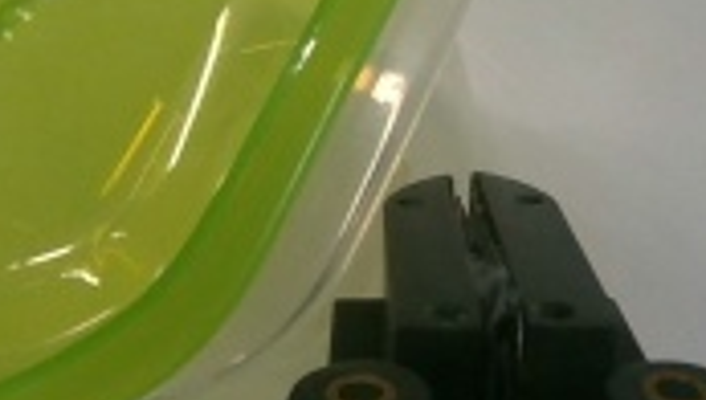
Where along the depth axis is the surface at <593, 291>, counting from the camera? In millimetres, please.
82 mm or so.

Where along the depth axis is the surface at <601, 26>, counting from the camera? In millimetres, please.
143 mm or so.

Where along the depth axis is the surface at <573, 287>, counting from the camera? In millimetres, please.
82 mm or so.

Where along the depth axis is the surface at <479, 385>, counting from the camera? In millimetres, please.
79 mm or so.

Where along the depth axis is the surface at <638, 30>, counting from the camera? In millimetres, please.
140 mm or so.

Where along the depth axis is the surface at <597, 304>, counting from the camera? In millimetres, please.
79 mm or so.

